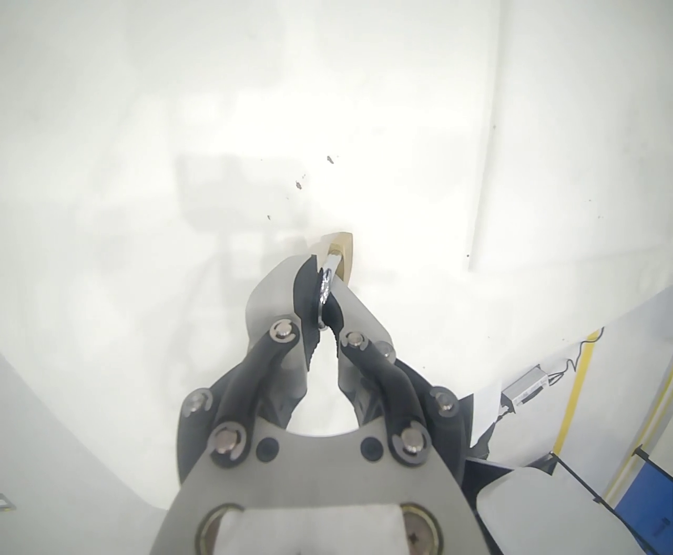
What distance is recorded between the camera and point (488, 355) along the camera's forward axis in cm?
24.0

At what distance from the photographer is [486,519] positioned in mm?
376

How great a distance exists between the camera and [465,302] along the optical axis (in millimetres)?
208

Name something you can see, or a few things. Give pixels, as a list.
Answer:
- silver shackle (325, 279)

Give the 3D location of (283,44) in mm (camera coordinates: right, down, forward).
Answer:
(-22, -117, 121)

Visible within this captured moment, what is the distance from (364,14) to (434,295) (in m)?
0.180

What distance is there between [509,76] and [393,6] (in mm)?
87

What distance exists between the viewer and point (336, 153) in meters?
0.142

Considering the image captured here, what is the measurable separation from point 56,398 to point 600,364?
254.5 cm

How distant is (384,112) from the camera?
0.140m

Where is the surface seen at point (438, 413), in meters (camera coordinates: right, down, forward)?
(0.035, 0.042, 0.077)

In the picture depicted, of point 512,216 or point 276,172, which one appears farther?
point 512,216

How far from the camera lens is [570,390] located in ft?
5.015

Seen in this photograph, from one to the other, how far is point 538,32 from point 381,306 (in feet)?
0.687

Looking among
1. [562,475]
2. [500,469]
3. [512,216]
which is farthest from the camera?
[562,475]

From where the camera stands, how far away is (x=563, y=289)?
235mm

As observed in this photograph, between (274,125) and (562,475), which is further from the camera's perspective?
(562,475)

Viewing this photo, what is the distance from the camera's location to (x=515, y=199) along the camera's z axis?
182 mm
